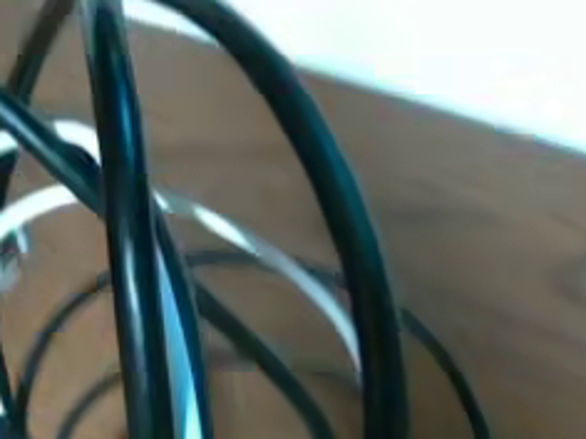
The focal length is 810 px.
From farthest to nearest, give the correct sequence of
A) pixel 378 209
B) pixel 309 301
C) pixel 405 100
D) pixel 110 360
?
pixel 405 100 → pixel 378 209 → pixel 309 301 → pixel 110 360

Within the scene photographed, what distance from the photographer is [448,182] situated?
0.48 meters

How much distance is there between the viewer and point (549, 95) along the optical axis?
0.49m

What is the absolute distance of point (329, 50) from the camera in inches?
19.42

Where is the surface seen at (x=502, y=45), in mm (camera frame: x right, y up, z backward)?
(112, 94, -466)

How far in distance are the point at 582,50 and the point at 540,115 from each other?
53 mm

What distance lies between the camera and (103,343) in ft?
1.27

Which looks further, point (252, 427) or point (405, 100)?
point (405, 100)

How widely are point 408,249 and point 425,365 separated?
0.07 m

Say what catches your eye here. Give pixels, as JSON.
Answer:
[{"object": "black cable", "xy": [117, 189]}]

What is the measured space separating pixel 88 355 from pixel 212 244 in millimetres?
90

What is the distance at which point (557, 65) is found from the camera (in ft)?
1.54

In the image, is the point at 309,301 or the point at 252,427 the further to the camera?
the point at 309,301

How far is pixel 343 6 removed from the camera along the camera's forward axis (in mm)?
463

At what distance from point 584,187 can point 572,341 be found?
103 millimetres

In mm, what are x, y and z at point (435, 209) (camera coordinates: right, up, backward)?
(78, 5, -474)

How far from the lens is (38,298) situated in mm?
391

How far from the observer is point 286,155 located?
0.47 m
